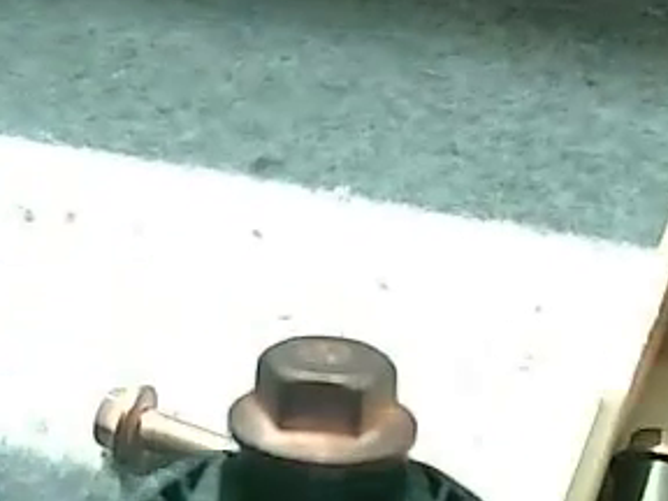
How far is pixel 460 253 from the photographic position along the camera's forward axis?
31.4 centimetres

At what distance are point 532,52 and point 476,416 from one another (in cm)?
16.2

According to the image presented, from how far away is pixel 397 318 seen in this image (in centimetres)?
29.7

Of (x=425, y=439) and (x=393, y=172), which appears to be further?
(x=393, y=172)

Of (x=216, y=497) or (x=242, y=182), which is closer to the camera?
(x=216, y=497)

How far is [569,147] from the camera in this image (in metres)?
0.346

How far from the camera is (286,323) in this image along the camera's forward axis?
296 millimetres

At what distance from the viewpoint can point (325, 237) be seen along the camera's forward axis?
31.9 cm

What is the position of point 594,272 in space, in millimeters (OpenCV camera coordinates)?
(77, 7, 308)

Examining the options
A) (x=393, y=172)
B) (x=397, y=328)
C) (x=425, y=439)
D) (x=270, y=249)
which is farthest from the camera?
(x=393, y=172)

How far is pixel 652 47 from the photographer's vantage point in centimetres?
38.3

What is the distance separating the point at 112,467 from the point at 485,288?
0.116m

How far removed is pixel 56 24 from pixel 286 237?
143mm

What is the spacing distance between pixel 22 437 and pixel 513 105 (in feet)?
0.640

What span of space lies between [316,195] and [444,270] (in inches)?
1.97

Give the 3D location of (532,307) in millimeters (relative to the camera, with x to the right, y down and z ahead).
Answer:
(57, 16, 299)

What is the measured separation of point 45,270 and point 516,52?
184 millimetres

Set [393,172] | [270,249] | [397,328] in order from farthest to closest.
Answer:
[393,172]
[270,249]
[397,328]

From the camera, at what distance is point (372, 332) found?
29.3 cm

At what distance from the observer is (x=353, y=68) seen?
0.376 metres

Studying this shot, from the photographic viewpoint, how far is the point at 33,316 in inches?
11.80

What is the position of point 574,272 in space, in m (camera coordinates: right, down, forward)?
(0.071, 0.007, 0.308)

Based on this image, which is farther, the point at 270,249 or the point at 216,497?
the point at 270,249
